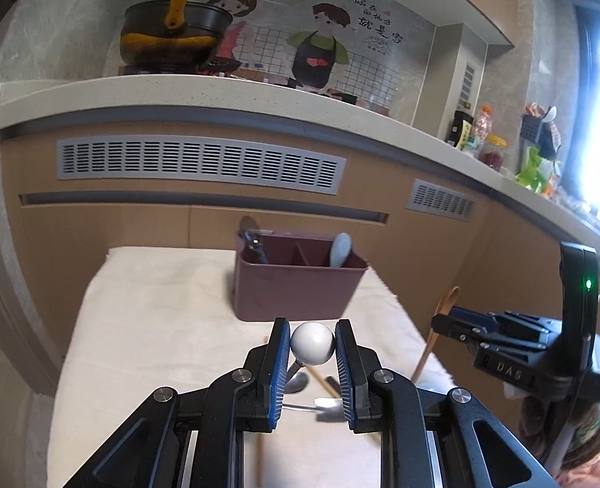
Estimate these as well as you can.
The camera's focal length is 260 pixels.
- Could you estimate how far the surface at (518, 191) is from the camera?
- 56.7 cm, roughly.
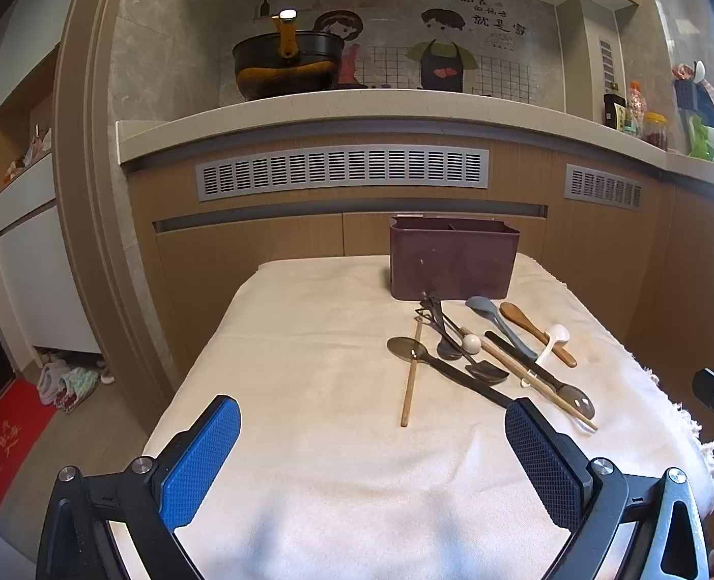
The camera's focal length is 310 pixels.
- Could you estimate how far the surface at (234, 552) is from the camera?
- 13.8 cm, roughly.
